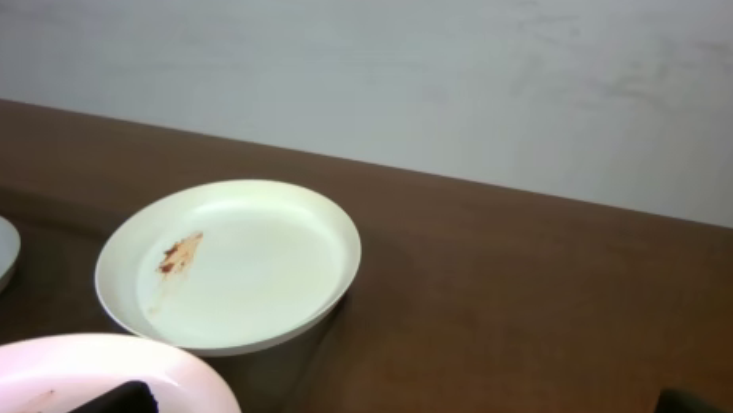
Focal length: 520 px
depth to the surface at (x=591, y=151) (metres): 0.570
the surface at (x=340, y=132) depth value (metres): 0.641
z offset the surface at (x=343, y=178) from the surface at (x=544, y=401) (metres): 0.282
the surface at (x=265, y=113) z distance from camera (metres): 0.656
